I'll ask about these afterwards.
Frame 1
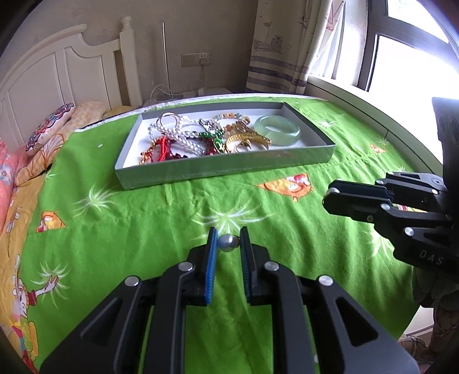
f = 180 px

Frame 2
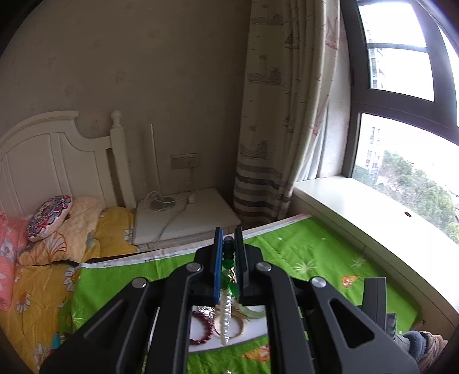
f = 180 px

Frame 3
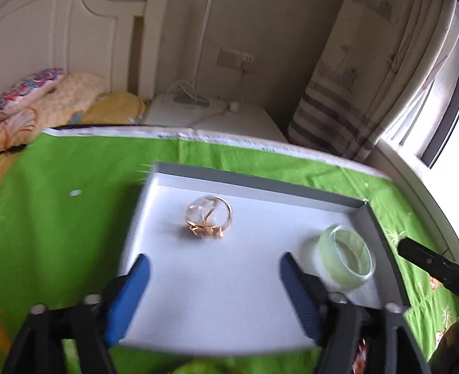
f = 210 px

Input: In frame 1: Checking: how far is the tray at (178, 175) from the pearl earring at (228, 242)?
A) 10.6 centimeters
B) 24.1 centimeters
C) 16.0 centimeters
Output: A
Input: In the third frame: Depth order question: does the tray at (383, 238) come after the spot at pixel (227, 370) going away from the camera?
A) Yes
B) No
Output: A
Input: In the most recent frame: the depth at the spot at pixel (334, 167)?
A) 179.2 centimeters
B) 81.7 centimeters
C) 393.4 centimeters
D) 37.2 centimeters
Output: D
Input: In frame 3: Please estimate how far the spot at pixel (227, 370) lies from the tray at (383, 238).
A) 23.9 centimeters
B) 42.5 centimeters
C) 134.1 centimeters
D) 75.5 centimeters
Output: A
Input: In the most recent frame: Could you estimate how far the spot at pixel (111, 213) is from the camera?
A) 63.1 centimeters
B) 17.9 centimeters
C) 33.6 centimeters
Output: B
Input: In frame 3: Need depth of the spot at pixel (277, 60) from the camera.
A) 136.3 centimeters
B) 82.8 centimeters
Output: B
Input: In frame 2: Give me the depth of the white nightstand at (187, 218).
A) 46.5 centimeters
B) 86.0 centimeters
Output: B
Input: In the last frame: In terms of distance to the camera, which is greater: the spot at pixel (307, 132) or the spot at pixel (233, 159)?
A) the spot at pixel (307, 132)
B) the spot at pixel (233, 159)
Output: A
